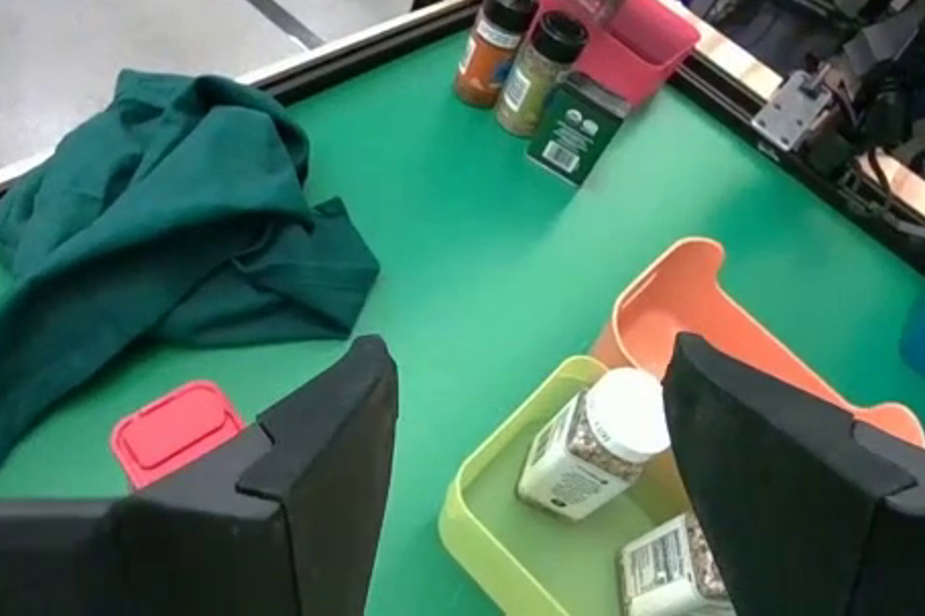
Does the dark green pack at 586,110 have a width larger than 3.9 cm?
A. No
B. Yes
B
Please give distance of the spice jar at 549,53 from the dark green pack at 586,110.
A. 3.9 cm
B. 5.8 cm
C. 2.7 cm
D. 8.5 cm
B
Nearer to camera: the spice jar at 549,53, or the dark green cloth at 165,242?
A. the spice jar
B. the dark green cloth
B
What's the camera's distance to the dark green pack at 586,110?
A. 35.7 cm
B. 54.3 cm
B
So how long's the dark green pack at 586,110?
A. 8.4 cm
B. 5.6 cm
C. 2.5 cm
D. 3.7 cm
A
